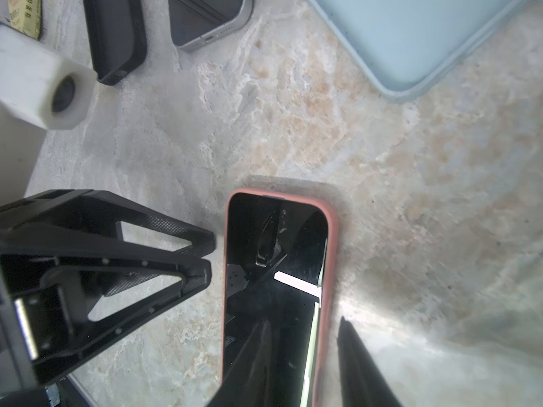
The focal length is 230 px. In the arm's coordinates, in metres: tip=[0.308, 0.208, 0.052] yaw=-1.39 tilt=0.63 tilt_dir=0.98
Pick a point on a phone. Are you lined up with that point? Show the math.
Phone: pixel (281, 229)
Going straight down, the gripper lands at: (331, 299)
Error right in the image ≈ -0.029 m
Error up in the image ≈ 0.035 m
Image right, in the arm's axes = (cos(yaw), sin(yaw)) = (cos(-1.39), sin(-1.39)) = (0.180, -0.984)
Image up, in the arm's axes = (-sin(yaw), cos(yaw)) = (0.984, 0.180)
Move = error right · image right + error up · image up = -0.029 · (0.180, -0.984) + 0.035 · (0.984, 0.180) = (0.029, 0.035) m
Target = tip + move = (0.308, 0.208) + (0.029, 0.035) = (0.337, 0.243) m
Distance to move = √(0.029² + 0.035²) = 0.045 m
Lined up (within 0.02 m)? 0.045 ≥ 0.02, so no
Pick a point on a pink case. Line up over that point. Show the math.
Pink case: pixel (326, 209)
Going straight down, the gripper lands at: (331, 299)
Error right in the image ≈ -0.001 m
Error up in the image ≈ 0.046 m
Image right, in the arm's axes = (cos(yaw), sin(yaw)) = (cos(-1.39), sin(-1.39)) = (0.180, -0.984)
Image up, in the arm's axes = (-sin(yaw), cos(yaw)) = (0.984, 0.180)
Move = error right · image right + error up · image up = -0.001 · (0.180, -0.984) + 0.046 · (0.984, 0.180) = (0.045, 0.009) m
Target = tip + move = (0.308, 0.208) + (0.045, 0.009) = (0.353, 0.217) m
Distance to move = √(0.045² + 0.009²) = 0.046 m
Already lined up (within 0.02 m)? 0.046 ≥ 0.02, so no
